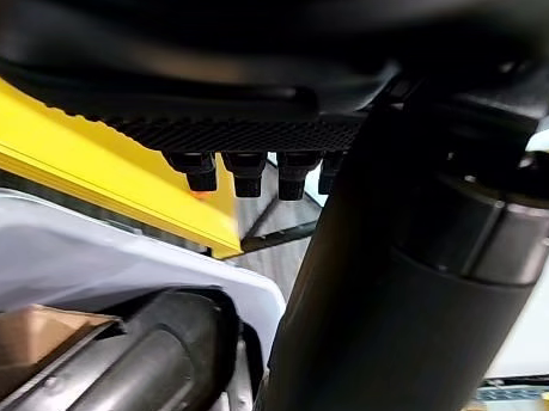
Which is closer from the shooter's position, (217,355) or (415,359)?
(415,359)

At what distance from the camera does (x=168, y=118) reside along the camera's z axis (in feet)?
0.23

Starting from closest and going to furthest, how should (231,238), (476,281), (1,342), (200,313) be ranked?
(476,281) < (1,342) < (200,313) < (231,238)

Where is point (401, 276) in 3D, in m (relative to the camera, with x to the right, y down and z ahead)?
(0.021, 0.012, 0.059)

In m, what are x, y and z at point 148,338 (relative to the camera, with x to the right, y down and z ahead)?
(-0.115, 0.124, 0.328)

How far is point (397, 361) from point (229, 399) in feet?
1.40

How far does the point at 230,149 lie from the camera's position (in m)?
0.09

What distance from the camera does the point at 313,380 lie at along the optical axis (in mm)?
70

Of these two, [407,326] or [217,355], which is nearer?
[407,326]

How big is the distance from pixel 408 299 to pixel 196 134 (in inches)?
2.15

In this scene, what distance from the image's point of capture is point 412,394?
0.07 m

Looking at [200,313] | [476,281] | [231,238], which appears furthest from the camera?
[231,238]

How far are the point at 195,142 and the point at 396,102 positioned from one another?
4.5 centimetres

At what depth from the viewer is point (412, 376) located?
0.210 feet

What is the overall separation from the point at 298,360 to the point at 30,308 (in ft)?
1.08

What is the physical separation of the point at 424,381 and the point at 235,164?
88mm

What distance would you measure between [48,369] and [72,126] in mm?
436

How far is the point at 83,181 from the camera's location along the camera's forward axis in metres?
0.58

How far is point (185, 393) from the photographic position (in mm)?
340

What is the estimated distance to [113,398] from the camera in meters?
0.29

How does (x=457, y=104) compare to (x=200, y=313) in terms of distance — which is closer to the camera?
(x=457, y=104)

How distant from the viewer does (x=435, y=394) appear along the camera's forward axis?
2.58 inches

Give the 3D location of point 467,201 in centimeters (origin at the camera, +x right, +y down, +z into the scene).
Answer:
(2.9, -0.1, 5.4)
